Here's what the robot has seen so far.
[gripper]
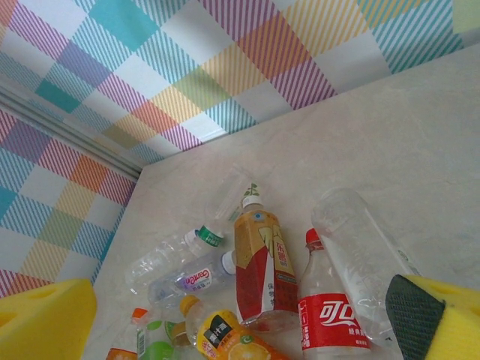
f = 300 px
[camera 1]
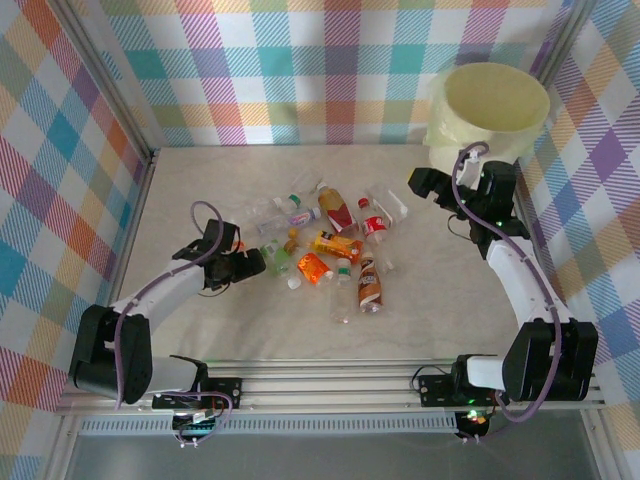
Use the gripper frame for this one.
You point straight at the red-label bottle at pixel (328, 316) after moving 0.082 m to the right and 0.157 m down.
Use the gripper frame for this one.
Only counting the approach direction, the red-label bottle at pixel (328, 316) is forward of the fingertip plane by 0.117 m.
